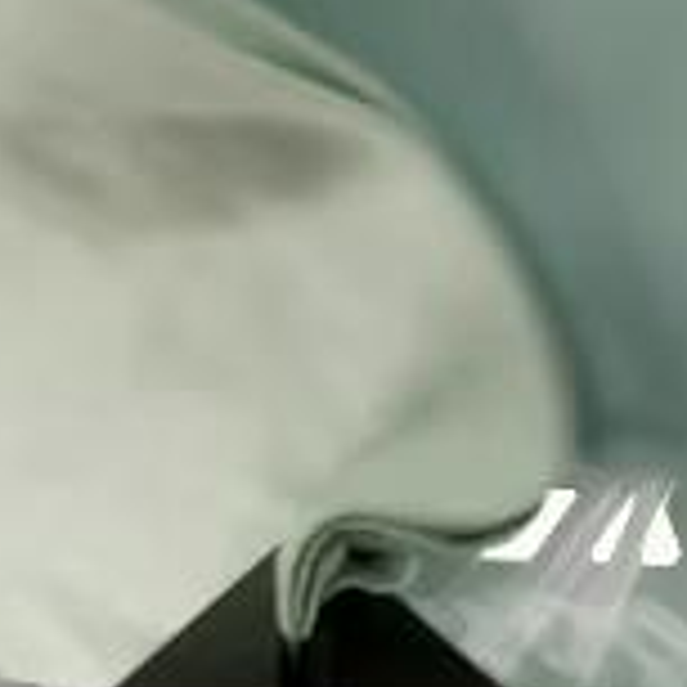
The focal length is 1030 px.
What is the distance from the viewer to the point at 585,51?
5.01 inches

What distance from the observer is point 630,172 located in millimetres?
132

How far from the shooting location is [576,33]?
0.416 feet

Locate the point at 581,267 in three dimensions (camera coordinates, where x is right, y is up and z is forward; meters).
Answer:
(0.033, 0.011, 0.144)

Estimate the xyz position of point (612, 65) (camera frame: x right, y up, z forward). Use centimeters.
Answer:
(3.2, 3.3, 12.6)

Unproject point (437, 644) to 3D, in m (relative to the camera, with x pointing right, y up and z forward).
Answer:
(0.013, -0.043, 0.147)

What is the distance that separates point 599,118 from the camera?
131 millimetres

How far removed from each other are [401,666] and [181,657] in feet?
0.098

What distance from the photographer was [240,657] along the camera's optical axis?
0.139 metres

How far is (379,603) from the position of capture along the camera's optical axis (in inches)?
6.40

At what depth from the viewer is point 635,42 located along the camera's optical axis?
0.123 meters

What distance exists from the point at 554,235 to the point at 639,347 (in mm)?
20

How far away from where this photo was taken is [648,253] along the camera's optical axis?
0.137 m

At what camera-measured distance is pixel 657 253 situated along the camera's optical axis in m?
0.136
